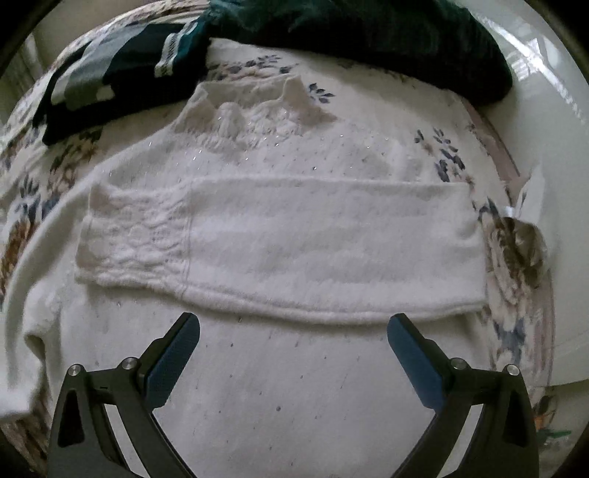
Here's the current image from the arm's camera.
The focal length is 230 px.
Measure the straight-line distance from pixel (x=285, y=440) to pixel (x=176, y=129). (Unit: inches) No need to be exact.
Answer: 16 inches
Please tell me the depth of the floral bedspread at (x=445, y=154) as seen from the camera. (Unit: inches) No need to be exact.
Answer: 13 inches
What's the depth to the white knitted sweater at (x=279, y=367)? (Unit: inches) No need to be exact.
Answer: 8 inches
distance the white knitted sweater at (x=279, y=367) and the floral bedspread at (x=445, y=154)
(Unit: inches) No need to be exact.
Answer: 17 inches
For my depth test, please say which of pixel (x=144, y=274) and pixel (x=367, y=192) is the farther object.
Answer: pixel (x=367, y=192)
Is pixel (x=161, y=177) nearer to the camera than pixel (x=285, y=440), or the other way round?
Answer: pixel (x=285, y=440)
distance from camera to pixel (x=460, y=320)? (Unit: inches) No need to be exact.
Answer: 9 inches
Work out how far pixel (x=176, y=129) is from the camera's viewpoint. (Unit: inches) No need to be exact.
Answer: 10 inches
